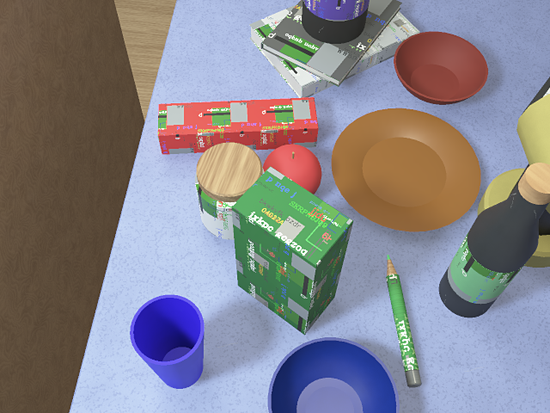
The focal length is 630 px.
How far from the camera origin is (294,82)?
0.842 metres

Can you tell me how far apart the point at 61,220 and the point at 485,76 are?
0.664 metres

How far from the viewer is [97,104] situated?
44.02 inches

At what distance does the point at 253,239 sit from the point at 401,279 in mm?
217

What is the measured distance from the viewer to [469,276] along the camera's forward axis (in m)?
0.622

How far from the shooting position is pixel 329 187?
77.5 centimetres

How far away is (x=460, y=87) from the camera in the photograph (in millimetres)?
855

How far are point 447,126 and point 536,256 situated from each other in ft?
0.674

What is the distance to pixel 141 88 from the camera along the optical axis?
1.817 m

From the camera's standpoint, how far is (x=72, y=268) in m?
1.069

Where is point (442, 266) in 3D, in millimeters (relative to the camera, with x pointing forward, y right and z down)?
(722, 192, 68)

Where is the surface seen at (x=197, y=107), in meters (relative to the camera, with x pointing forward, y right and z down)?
(0.785, -0.096, -0.123)

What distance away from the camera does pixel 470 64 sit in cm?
85.6

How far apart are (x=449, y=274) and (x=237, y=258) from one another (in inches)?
8.83

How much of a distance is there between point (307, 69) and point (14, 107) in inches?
14.88

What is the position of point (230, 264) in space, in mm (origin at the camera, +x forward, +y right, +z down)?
(718, -50, 66)

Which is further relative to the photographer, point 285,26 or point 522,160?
point 285,26

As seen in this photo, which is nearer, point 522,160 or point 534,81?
point 522,160

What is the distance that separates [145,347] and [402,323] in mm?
267

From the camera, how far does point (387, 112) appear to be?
0.820 metres
